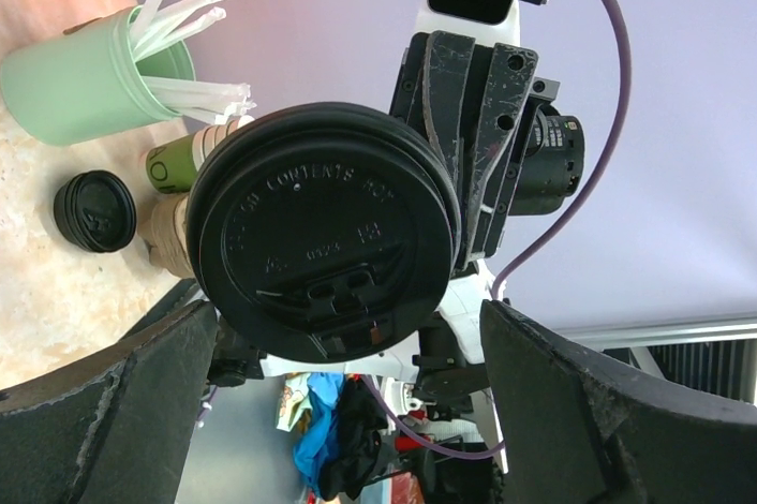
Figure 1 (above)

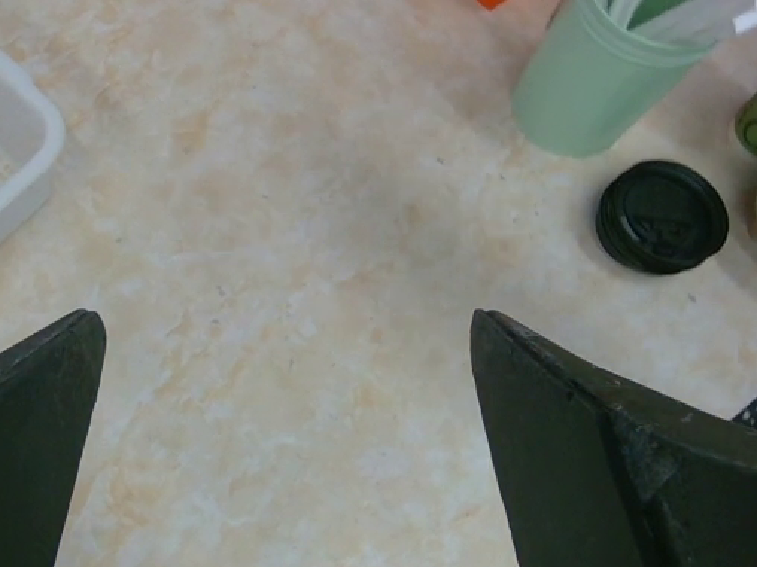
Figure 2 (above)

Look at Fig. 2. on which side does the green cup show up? right
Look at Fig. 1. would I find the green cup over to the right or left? left
